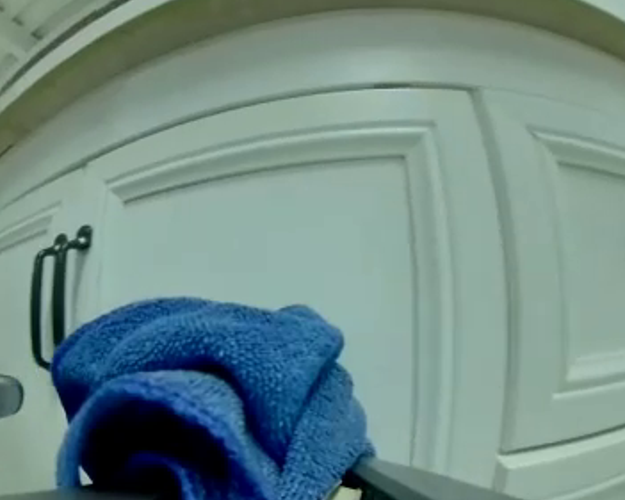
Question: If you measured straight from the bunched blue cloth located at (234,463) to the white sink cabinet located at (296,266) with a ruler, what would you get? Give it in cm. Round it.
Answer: Approximately 11 cm

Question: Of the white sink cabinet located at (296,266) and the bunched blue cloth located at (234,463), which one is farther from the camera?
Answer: The white sink cabinet

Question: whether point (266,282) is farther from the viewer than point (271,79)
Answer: No

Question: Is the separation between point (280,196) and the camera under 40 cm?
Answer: Yes

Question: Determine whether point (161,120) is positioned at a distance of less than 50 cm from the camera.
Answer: Yes

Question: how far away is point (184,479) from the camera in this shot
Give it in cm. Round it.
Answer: Approximately 5 cm

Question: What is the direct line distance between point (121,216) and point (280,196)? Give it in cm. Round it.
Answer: Approximately 12 cm

